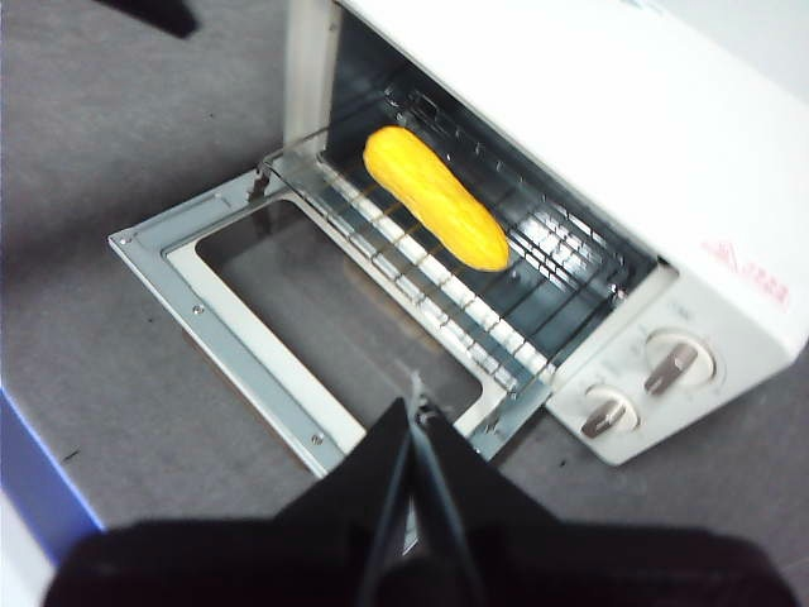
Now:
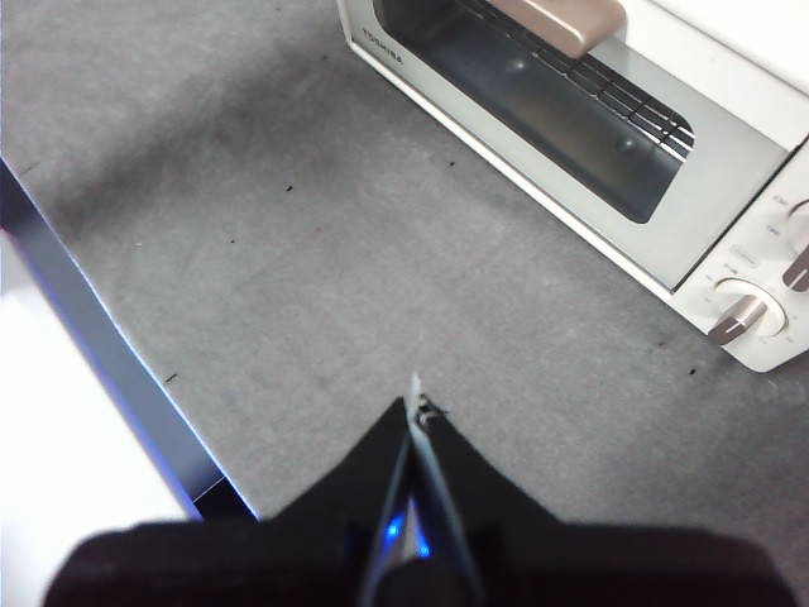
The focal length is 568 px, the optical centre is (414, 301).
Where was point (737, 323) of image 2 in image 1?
[605, 419]
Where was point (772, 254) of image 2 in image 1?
[633, 368]
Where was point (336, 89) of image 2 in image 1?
[265, 193]
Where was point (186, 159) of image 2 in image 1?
[106, 236]
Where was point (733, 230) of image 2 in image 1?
[606, 348]
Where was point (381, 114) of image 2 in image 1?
[305, 221]
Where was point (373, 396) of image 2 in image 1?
[291, 479]
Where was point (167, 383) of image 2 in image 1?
[65, 462]
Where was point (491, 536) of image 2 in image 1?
on the gripper
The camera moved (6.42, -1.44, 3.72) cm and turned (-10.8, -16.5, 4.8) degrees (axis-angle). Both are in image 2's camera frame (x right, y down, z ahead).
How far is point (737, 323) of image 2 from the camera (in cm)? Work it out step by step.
In image 1: (605, 419)
Lens distortion: small
Without the rotation = (605, 419) rotated by (10.8, 16.5, -4.8) degrees = (813, 293)
Shift in x = 813 - 737 = 76 px
Pixels from centre = 813 - 414 = 399 px
Depth = (focal length × move right - pixels from centre × move ahead) / shift = (568 × 6.42 - 399 × 3.72) / 76 = (3646.56 - 1484.28) / 76 = 2162.28 / 76 = 28.5 cm
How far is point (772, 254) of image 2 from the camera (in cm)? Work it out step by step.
In image 1: (633, 368)
Lens distortion: small
Without the rotation = (633, 368) rotated by (10.8, 16.5, -4.8) degrees = (852, 233)
Shift in x = 852 - 772 = 80 px
Pixels from centre = 852 - 414 = 438 px
Depth = (focal length × move right - pixels from centre × move ahead) / shift = (568 × 6.42 - 438 × 3.72) / 80 = (3646.56 - 1629.36) / 80 = 2017.2 / 80 = 25.2 cm
